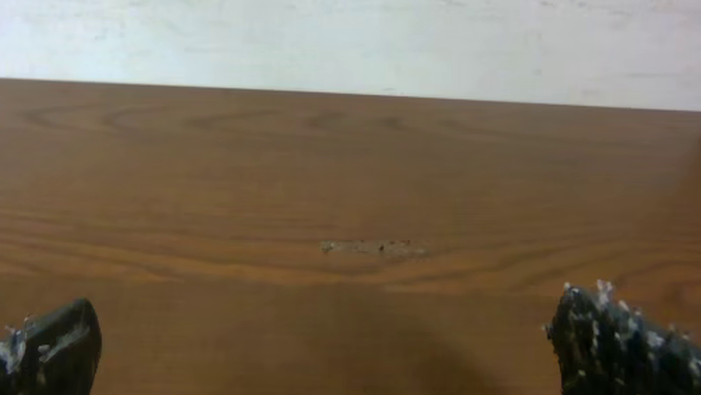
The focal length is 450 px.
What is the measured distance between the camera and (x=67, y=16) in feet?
1.74

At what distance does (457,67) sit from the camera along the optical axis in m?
0.60

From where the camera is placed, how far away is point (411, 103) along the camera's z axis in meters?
0.60

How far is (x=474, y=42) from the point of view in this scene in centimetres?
58.3

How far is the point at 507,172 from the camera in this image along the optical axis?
1.579 feet

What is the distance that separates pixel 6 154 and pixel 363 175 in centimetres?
36.2

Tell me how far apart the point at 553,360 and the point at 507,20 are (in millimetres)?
427

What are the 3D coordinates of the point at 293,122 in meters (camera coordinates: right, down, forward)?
(-0.068, -0.090, 0.533)

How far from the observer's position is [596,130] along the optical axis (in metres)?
0.58

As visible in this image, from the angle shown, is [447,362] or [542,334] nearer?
[447,362]

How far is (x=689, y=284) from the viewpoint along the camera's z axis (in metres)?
0.37

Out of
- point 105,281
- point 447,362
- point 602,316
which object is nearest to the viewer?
point 602,316

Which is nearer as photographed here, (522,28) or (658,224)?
(658,224)

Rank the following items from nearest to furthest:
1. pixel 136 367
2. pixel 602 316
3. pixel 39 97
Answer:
pixel 602 316
pixel 136 367
pixel 39 97

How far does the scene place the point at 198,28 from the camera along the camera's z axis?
551 mm

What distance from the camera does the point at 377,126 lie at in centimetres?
54.4

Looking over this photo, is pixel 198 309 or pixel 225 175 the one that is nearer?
pixel 198 309

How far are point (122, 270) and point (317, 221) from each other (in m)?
0.16

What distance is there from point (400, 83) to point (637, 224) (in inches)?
12.51

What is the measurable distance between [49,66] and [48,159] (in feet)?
0.73

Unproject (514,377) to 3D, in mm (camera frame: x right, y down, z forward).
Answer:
(98, 109, 286)

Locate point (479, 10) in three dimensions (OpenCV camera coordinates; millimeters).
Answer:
(158, -231, 560)

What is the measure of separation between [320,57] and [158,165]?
0.26 meters
